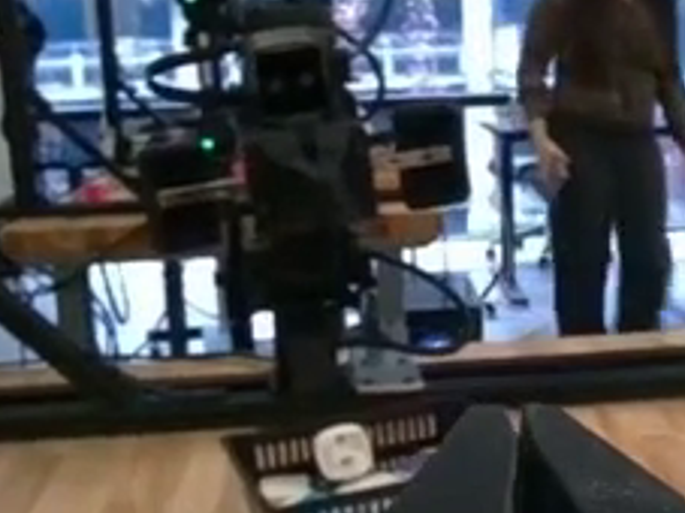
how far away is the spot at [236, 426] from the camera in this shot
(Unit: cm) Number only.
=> 73.9
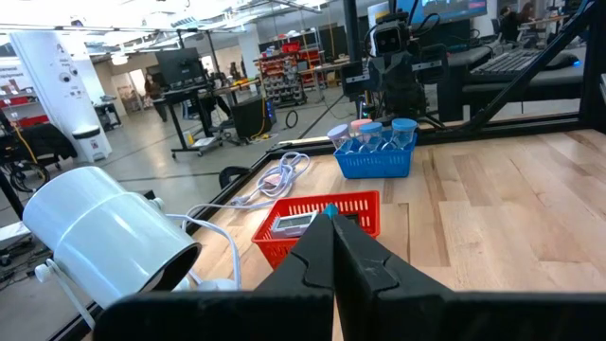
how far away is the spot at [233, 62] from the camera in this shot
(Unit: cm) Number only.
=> 513.4
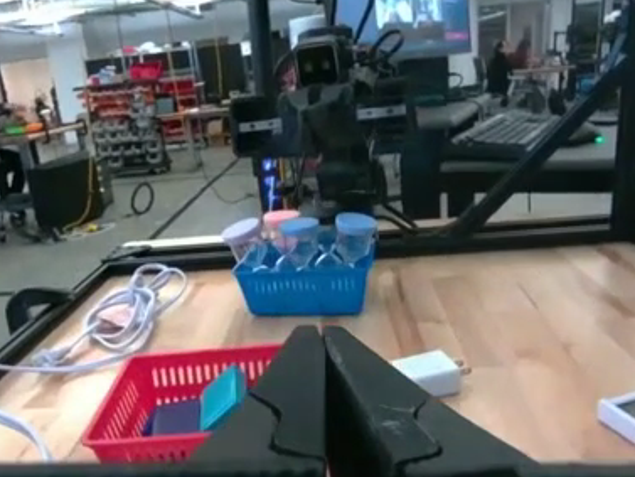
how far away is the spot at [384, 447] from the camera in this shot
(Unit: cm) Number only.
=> 6.6
